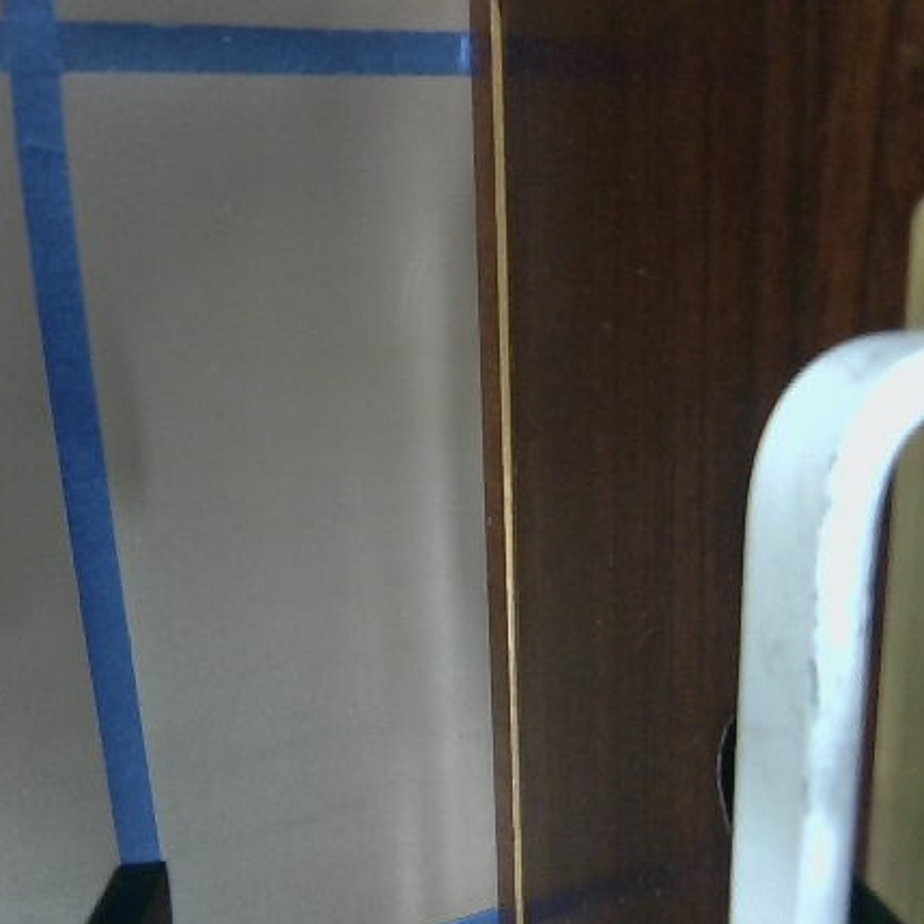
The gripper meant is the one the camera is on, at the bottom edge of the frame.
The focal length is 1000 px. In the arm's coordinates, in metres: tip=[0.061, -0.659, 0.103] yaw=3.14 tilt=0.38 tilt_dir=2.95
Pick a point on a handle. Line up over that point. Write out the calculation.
Handle: at (804, 645)
Spot straight below the gripper: (285, 674)
Error right in the image ≈ 0.025 m
Error up in the image ≈ 0.049 m
Image right, in the arm's axes = (cos(yaw), sin(yaw)) = (cos(3.14), sin(3.14)) = (-1.000, 0.002)
Image up, in the arm's axes = (-sin(yaw), cos(yaw)) = (-0.002, -1.000)
Move = error right · image right + error up · image up = 0.025 · (-1.000, 0.002) + 0.049 · (-0.002, -1.000) = (-0.025, -0.049) m
Goal = tip + move = (0.061, -0.659) + (-0.025, -0.049) = (0.036, -0.708) m
Length of the move = √((-0.025)² + (-0.049)²) = 0.055 m
Lined up to begin with (within 0.02 m)? 0.055 ≥ 0.02, so no
